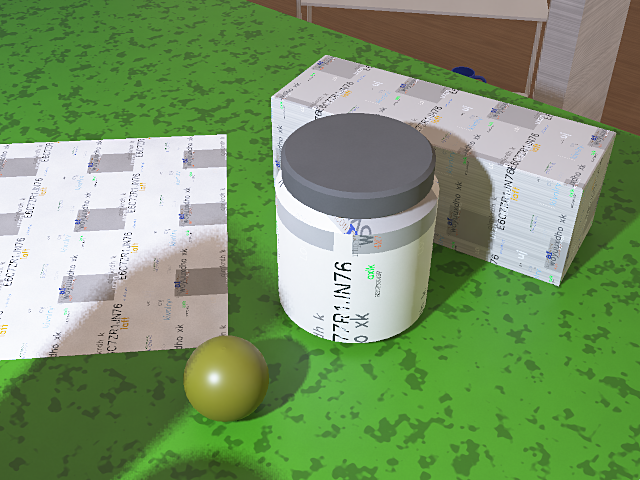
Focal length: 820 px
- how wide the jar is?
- ~7.7 centimetres
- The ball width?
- ~3.9 centimetres
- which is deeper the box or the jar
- the box
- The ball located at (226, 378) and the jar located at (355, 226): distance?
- ~9.0 centimetres
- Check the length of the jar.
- ~11.7 centimetres
